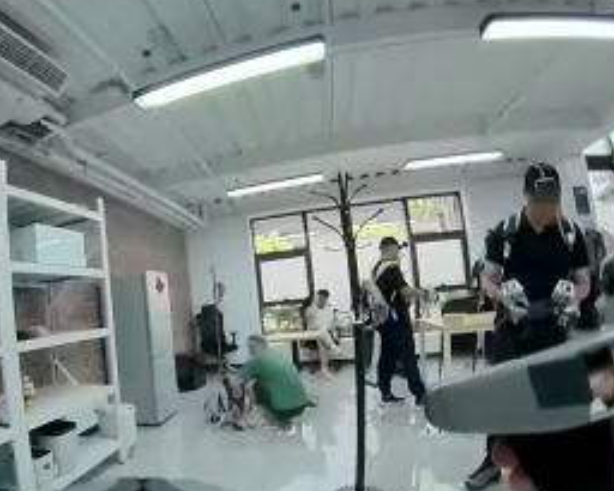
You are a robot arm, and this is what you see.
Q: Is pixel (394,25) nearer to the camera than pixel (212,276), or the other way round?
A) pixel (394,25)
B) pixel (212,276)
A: A)
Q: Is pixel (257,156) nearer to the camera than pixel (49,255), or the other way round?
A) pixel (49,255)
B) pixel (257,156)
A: A)
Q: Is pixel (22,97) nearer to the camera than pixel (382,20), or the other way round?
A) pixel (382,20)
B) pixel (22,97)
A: B)
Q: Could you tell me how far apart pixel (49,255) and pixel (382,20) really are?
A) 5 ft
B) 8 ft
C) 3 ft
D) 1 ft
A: B)
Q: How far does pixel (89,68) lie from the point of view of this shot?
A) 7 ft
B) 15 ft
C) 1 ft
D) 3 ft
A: A)
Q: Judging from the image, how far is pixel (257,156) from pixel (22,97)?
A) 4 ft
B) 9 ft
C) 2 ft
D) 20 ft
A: B)
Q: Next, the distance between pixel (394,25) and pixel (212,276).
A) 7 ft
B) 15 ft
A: B)
